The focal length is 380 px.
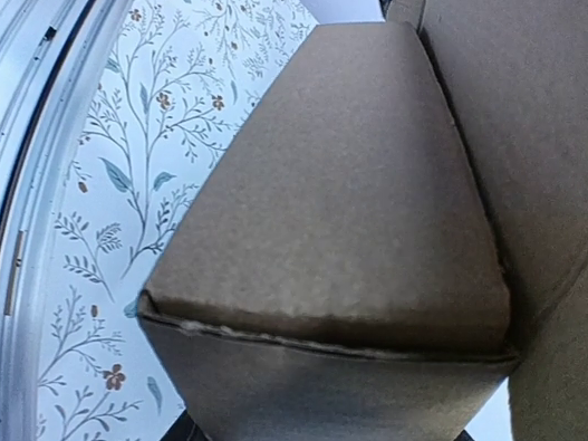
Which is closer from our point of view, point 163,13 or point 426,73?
point 426,73

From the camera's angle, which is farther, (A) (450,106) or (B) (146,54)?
(B) (146,54)

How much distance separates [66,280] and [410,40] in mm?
244

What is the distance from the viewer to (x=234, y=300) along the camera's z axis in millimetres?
45

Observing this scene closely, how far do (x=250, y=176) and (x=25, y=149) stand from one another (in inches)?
9.07

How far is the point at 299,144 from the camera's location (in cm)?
7.2

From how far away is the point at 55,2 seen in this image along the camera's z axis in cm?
23.3

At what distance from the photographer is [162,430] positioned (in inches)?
9.97

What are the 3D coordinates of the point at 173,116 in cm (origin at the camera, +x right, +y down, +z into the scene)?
(-11.3, -9.6, 33.3)

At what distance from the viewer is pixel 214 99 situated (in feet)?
1.268

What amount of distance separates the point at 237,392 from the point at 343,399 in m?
0.015

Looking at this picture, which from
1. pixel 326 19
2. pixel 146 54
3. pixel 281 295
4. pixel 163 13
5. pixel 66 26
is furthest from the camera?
pixel 326 19

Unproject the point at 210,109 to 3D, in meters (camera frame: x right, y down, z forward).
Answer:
(-0.087, -0.114, 0.377)

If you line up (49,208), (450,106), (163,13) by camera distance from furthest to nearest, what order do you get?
(163,13)
(49,208)
(450,106)

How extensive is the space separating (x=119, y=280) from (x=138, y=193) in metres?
0.072

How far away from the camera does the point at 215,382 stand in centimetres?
5.1

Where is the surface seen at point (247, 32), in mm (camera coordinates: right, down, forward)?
(-64, -248, 461)

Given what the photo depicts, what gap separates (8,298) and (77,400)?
0.080m

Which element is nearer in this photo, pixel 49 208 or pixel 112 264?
pixel 49 208

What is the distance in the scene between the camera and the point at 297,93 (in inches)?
3.65

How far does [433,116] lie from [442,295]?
49 mm

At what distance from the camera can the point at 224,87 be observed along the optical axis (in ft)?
1.324

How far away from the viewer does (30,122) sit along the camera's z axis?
8.47 inches
